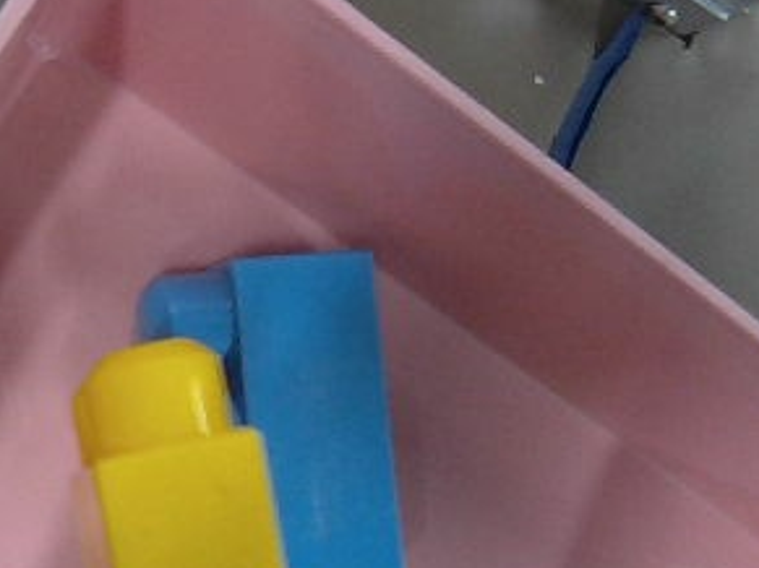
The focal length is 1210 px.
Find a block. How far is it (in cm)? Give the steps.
Position in the image: (181, 509)
Opposite edges: (83, 512), (270, 477)
Size in pixels = √((270 - 83)² + (512 - 477)²) = 190 px
Real size ≈ 4.2 cm
Depth = focal length · real size / size in pixels = 1210 · 4.2 / 190 = 26.7 cm
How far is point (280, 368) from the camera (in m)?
0.302
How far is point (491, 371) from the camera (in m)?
0.354
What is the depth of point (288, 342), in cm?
30.3
